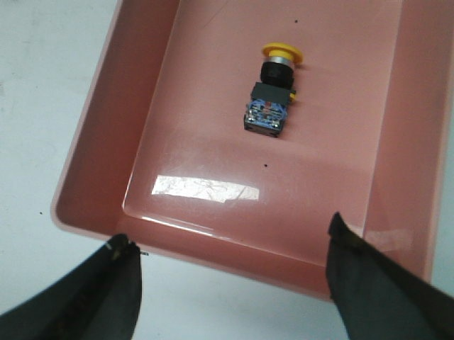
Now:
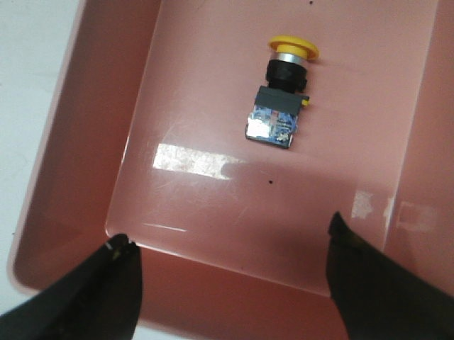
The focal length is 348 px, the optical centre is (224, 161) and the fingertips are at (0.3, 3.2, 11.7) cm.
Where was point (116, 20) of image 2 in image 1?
[140, 31]
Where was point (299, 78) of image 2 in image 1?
[287, 76]
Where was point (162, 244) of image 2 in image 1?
[171, 219]
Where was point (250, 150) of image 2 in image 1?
[247, 138]
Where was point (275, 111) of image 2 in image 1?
[268, 102]
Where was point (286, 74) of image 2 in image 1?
[277, 73]
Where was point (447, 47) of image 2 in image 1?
[408, 52]
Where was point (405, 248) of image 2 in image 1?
[381, 217]
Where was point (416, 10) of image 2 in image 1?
[382, 28]
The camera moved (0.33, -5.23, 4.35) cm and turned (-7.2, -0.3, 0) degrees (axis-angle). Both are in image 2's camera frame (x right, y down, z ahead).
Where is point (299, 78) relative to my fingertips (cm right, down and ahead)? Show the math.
Same point in image 1: (287, 76)
Lens distortion: small
Corrected for the turn = (287, 76) rotated by (7.2, 0.3, 0) degrees = (291, 28)
Parallax in y = 28 - 78 = -50 px
Pixels from centre = 28 - 161 = -133 px
Depth = (focal length * move down - pixels from centre * move ahead) / parallax = (348 * (-5.23) - (-133) * 4.35) / (-50) = (-1820.04 - (-578.55)) / (-50) = -1241.49 / (-50) = 24.8 cm
Right of the camera = (x - centre x) * depth / focal length = (299 - 224) * 24.8 / 348 = 5.3 cm
Down from the camera = (y - centre y) * depth / focal length = (78 - 161) * 24.8 / 348 = -5.9 cm
Offset = (right, down, depth) - fingertips = (5.3, -5.9, 24.8) - (0.3, 3.2, 11.7) = (5.0, -9.1, 13.1) cm
Would closing now pinch that exact spot? no
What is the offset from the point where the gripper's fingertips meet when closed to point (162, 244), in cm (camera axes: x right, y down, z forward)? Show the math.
Same point in image 1: (171, 219)
Lens distortion: small
Corrected for the turn = (171, 219) rotated by (7.2, 0.3, 0) degrees = (174, 175)
Parallax in y = 175 - 244 = -69 px
Pixels from centre = 175 - 161 = 14 px
Depth = (focal length * move down - pixels from centre * move ahead) / parallax = (348 * (-5.23) - 14 * 4.35) / (-69) = (-1820.04 - 60.9) / (-69) = -1880.94 / (-69) = 27.3 cm
Right of the camera = (x - centre x) * depth / focal length = (162 - 224) * 27.3 / 348 = -4.9 cm
Down from the camera = (y - centre y) * depth / focal length = (244 - 161) * 27.3 / 348 = 6.5 cm
Offset = (right, down, depth) - fingertips = (-4.9, 6.5, 27.3) - (0.3, 3.2, 11.7) = (-5.2, 3.3, 15.6) cm
Would closing now pinch that exact spot? no
